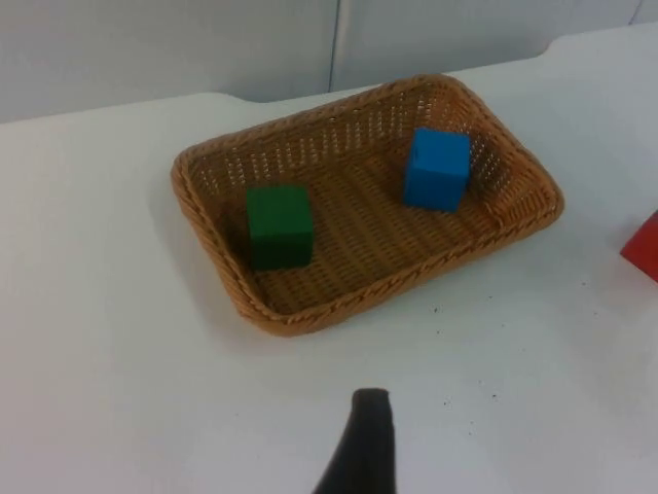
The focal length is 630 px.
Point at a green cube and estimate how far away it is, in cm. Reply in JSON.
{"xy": [278, 210], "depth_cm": 49.4}
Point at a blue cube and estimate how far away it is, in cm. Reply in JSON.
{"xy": [437, 167], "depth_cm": 53.9}
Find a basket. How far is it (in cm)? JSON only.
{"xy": [377, 247], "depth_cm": 54.9}
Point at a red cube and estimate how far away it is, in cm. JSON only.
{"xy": [641, 251], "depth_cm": 56.6}
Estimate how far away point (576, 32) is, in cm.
77.8
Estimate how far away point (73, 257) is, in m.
0.526
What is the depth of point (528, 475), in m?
0.458
